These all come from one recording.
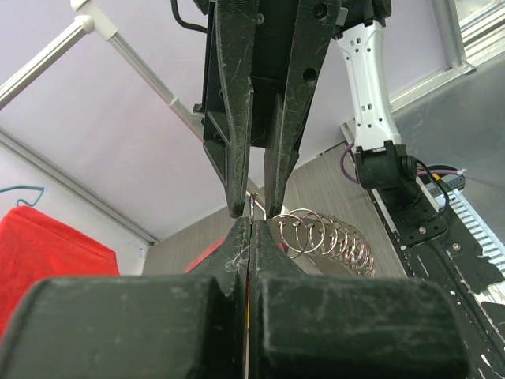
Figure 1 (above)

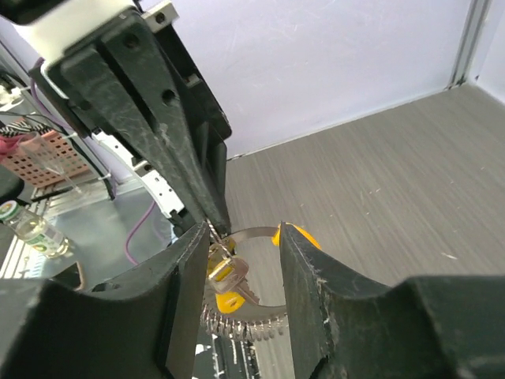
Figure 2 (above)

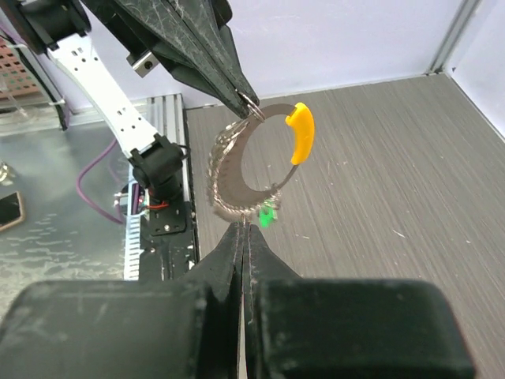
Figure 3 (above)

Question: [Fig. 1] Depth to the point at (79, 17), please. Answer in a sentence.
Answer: The depth is 416 millimetres.

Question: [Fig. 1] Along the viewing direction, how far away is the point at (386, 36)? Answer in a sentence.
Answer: It's about 670 millimetres away.

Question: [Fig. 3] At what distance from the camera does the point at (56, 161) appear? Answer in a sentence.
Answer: The camera is 710 millimetres from the point at (56, 161).

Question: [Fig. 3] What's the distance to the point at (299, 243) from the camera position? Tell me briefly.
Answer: Estimated at 574 millimetres.

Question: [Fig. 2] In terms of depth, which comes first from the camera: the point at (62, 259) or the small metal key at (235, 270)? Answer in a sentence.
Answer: Pretty sure it's the small metal key at (235, 270).

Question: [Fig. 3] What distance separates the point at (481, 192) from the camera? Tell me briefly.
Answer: 618 millimetres or so.

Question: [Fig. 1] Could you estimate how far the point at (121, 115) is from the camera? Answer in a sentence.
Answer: That's 770 millimetres.

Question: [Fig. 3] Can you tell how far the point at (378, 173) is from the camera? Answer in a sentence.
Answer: The depth is 655 millimetres.

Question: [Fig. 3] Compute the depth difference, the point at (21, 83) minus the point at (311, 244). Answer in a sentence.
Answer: The point at (21, 83) is 187 millimetres farther back.

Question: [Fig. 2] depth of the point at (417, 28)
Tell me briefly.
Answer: Somewhere near 740 millimetres.

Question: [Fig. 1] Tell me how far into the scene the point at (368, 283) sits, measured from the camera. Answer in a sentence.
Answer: The point at (368, 283) sits about 35 millimetres away.

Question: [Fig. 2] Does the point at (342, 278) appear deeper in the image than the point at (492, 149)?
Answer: no

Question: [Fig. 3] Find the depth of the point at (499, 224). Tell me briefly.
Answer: Around 577 millimetres.

